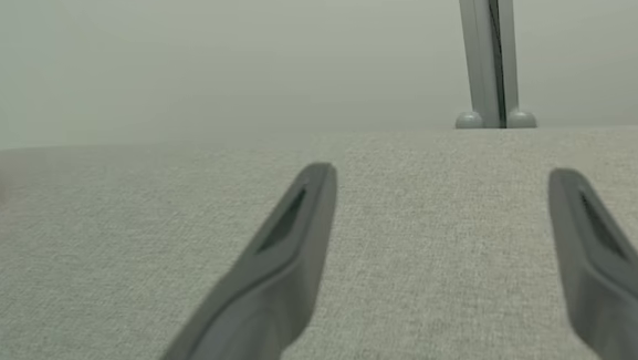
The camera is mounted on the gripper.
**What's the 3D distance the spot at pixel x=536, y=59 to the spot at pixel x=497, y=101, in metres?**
0.082 metres.

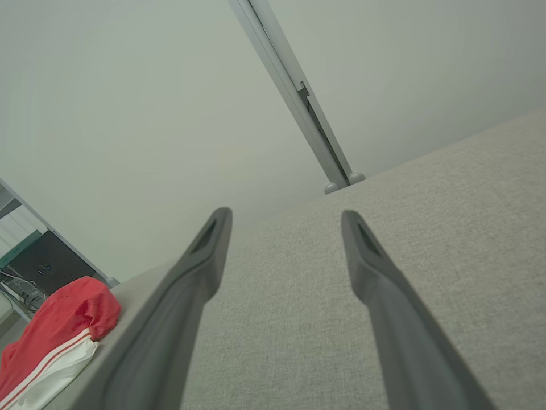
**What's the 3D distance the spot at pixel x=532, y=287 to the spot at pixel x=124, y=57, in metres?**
0.811 metres.

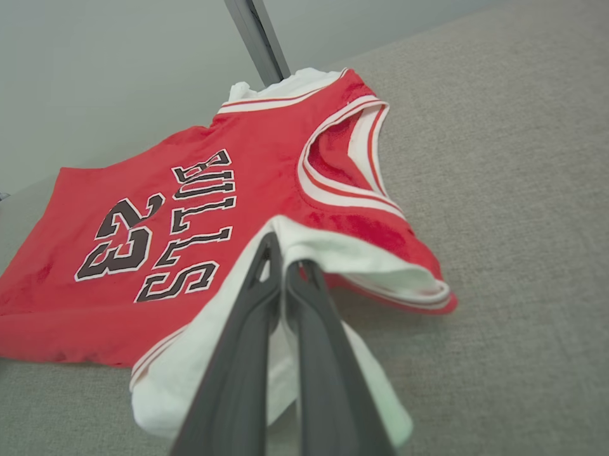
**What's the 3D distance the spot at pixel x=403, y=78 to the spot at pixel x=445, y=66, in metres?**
0.035 metres.

